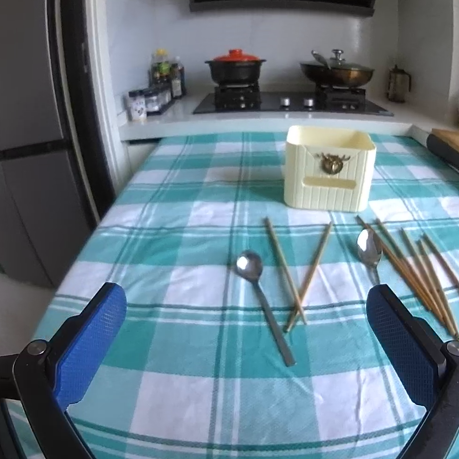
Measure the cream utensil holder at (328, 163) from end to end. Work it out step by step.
Physical size: about 15.8 cm
Opposite edges: (285, 166), (373, 173)
Apparent size = sqrt((373 - 285)^2 + (173 - 166)^2) = 88 px
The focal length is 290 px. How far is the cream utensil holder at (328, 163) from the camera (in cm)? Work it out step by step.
Depth = focal length * physical size / apparent size = 290 * 15.8 / 88 = 52.1 cm
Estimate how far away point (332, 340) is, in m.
0.290
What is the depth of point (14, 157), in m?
0.887
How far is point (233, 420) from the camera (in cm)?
21.4
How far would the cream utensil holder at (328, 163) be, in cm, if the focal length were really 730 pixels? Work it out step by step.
Depth = focal length * physical size / apparent size = 730 * 15.8 / 88 = 131.1 cm
